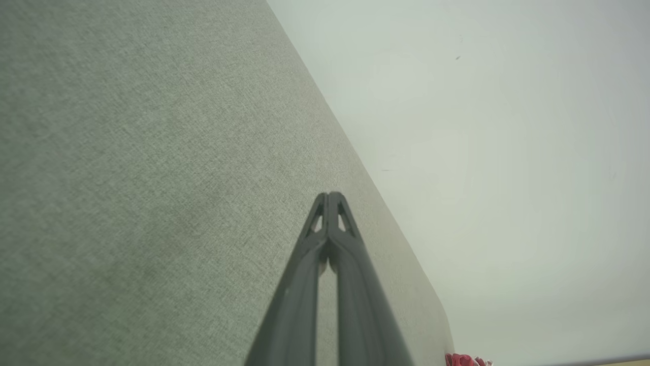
**Camera distance of the spot at pixel 234,62? Use a full sentence.**
The z-distance from the camera to the spot at pixel 234,62 is 256 mm.

**Depth of the spot at pixel 474,206 minus depth of the spot at pixel 422,131? Use a full sentence.**
How much farther the spot at pixel 474,206 is than the spot at pixel 422,131 from the camera: 91 mm.

**Check if the spot at pixel 195,218 is closer to camera than the spot at pixel 301,113.**
Yes

**Need depth of the spot at pixel 69,120 from the camera. Use a full sentence.**
In this image, the depth of the spot at pixel 69,120 is roughly 119 mm.

**Give me the range from the camera to the spot at pixel 67,263. Use a full sentence.**
The spot at pixel 67,263 sits 104 mm from the camera.

